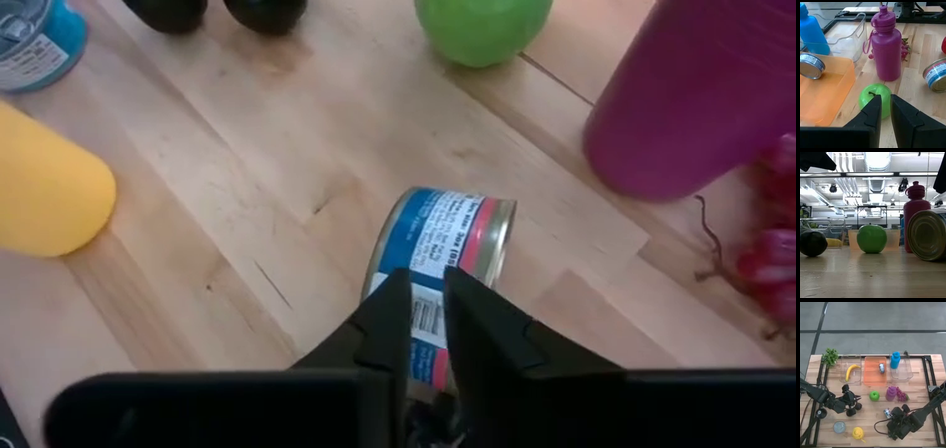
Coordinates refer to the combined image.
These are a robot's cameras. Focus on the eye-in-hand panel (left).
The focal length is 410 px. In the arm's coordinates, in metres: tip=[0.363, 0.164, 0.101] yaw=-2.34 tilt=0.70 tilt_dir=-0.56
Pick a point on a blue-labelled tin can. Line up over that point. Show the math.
Blue-labelled tin can: pixel (438, 254)
Where the gripper would land: (454, 322)
Offset right in the image: about -0.001 m
Offset up in the image: about 0.017 m
Image right, in the arm's axes = (cos(yaw), sin(yaw)) = (cos(-2.34), sin(-2.34)) = (-0.696, -0.718)
Image up, in the arm's axes = (-sin(yaw), cos(yaw)) = (0.718, -0.696)
Move = offset right * image right + offset up * image up = -0.001 * (-0.696, -0.718) + 0.017 * (0.718, -0.696) = (0.013, -0.011) m
Target = tip + move = (0.363, 0.164) + (0.013, -0.011) = (0.376, 0.153) m
Length of the move = sqrt(0.013^2 + (-0.011)^2) = 0.017 m
Lined up before the move (within 0.02 m)? 0.017 < 0.02, so yes
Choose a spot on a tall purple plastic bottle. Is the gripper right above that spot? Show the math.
Tall purple plastic bottle: pixel (697, 101)
Where the gripper would land: (454, 322)
Offset right in the image: about 0.096 m
Offset up in the image: about 0.072 m
Image right, in the arm's axes = (cos(yaw), sin(yaw)) = (cos(-2.34), sin(-2.34)) = (-0.696, -0.718)
Image up, in the arm's axes = (-sin(yaw), cos(yaw)) = (0.718, -0.696)
Move = offset right * image right + offset up * image up = 0.096 * (-0.696, -0.718) + 0.072 * (0.718, -0.696) = (-0.015, -0.119) m
Target = tip + move = (0.363, 0.164) + (-0.015, -0.119) = (0.348, 0.045) m
Length of the move = sqrt((-0.015)^2 + (-0.119)^2) = 0.120 m
Lined up (within 0.02 m)? 0.120 >= 0.02, so no
